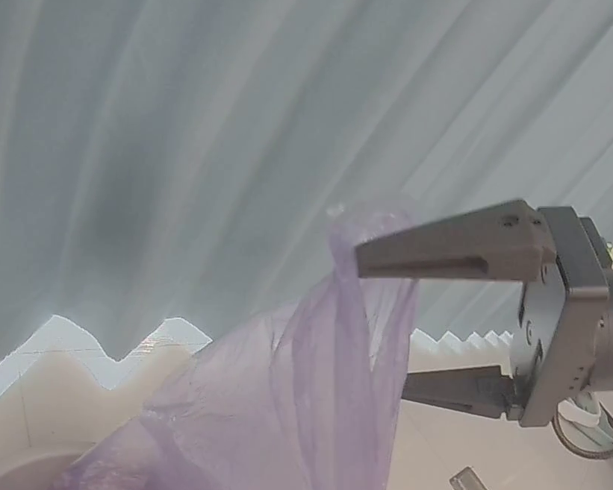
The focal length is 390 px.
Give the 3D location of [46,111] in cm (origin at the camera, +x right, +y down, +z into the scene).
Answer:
(-25.8, -14.5, 35.6)

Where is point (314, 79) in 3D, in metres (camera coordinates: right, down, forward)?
(0.009, -0.228, 0.531)

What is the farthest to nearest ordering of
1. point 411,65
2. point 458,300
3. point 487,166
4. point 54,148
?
1. point 458,300
2. point 487,166
3. point 411,65
4. point 54,148

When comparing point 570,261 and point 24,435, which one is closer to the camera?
point 570,261

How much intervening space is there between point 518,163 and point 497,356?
3.029ft

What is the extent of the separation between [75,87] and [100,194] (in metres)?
0.148

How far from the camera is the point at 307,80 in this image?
0.532 meters

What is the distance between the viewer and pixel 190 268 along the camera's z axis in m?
0.631

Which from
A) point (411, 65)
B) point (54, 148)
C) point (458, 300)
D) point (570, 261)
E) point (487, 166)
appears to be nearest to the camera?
point (570, 261)

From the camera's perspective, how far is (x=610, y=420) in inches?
54.07

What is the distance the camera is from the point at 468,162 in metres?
0.707

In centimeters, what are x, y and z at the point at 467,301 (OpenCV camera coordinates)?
(50.4, 16.3, 114.2)

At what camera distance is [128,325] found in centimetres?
54.7

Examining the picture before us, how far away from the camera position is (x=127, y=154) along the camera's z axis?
1.508ft

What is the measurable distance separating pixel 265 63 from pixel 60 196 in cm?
29.6

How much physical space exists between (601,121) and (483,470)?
0.926m

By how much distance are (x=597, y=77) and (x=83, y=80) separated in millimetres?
909

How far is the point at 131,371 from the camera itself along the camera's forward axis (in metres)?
0.600

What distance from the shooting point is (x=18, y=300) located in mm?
445

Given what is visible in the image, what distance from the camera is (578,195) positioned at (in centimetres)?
98.0

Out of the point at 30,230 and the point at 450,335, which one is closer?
the point at 30,230

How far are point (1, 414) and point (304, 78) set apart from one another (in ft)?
2.014

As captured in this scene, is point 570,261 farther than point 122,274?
No
